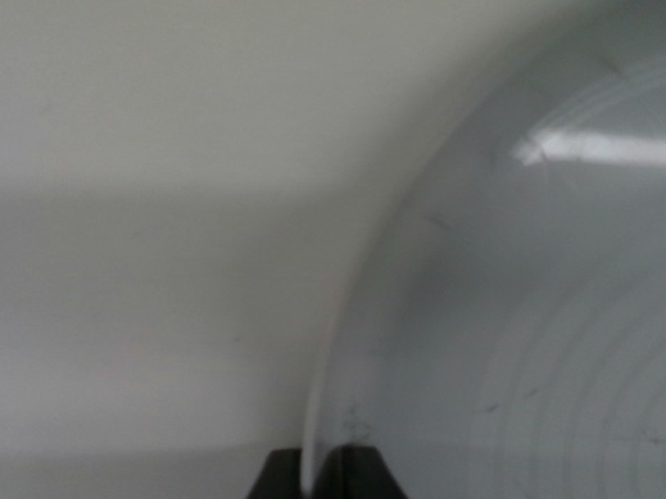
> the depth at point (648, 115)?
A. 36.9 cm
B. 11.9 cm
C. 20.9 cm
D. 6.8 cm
B.
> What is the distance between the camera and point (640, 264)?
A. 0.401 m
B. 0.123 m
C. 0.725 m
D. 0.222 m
B.
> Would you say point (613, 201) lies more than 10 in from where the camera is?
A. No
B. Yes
A.
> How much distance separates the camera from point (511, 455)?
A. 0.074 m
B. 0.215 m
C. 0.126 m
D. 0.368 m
C.
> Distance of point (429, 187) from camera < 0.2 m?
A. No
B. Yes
B.
